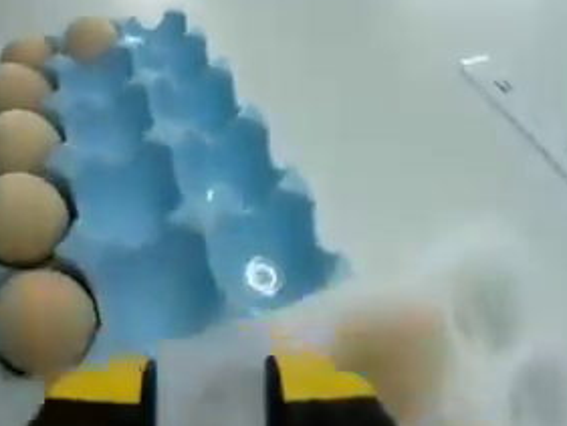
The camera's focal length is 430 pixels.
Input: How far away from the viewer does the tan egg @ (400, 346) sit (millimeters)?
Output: ~126 millimeters
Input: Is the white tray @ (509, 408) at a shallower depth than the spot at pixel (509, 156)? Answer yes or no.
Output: Yes
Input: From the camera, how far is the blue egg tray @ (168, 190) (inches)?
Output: ~7.2 inches
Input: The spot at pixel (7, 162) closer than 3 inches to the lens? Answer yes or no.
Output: No
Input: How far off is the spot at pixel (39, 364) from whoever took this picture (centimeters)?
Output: ~12.0 centimeters
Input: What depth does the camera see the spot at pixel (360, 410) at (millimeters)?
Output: ~85 millimeters
